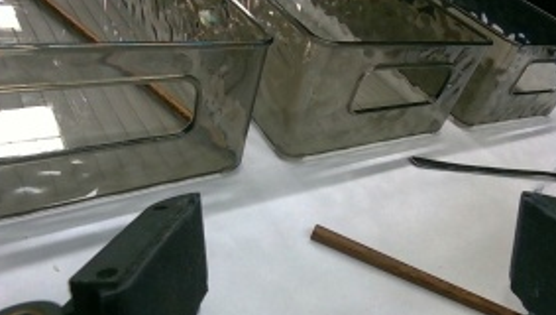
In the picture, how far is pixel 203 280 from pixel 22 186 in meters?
0.112

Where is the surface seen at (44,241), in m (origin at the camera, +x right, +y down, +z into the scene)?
(-0.092, 0.034, 0.177)

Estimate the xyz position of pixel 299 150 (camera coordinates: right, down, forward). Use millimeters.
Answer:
(13, -4, 250)

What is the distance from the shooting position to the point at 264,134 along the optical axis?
0.268m

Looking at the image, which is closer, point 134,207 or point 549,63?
point 134,207

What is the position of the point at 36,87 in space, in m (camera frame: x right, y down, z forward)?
(-0.080, -0.023, 0.152)

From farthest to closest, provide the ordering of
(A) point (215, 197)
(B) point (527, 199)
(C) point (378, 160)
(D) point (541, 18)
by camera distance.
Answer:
(D) point (541, 18), (C) point (378, 160), (A) point (215, 197), (B) point (527, 199)

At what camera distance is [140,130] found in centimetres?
23.9

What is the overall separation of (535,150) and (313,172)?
21.9cm

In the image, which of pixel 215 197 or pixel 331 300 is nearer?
pixel 331 300

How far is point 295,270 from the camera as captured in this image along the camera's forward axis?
19.1 cm

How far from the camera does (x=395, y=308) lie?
0.608 feet

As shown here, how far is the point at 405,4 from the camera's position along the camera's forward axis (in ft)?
1.180

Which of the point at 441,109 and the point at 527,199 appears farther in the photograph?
the point at 441,109

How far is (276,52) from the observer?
0.235 m

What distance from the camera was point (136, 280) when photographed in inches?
2.67

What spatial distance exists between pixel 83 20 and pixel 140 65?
0.192 metres

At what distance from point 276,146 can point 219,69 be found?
7.8cm

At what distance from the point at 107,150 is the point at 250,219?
0.071 metres

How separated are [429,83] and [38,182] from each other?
0.748 feet

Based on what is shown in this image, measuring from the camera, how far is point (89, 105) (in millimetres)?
247

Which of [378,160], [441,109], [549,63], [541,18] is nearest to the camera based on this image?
[378,160]

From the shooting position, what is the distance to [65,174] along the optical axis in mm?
180
